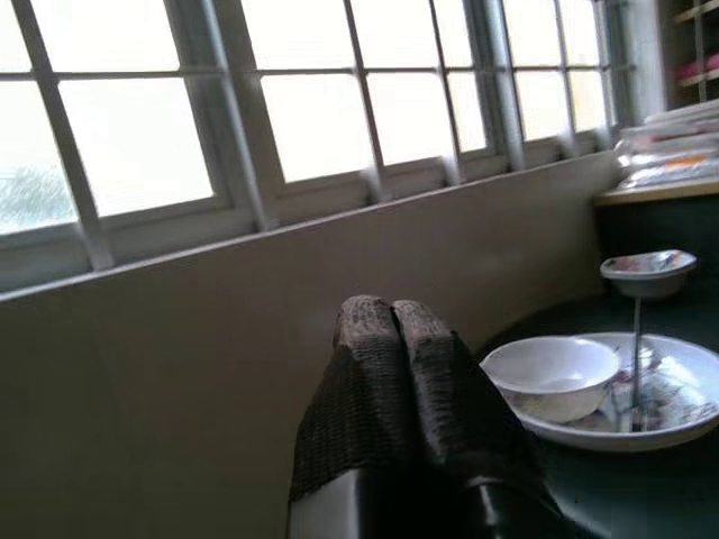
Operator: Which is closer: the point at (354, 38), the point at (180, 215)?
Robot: The point at (180, 215)
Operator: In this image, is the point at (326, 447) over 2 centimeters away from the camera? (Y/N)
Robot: Y
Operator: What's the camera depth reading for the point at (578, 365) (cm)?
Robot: 51.2 centimeters
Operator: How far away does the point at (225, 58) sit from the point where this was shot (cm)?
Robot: 53.6 centimeters
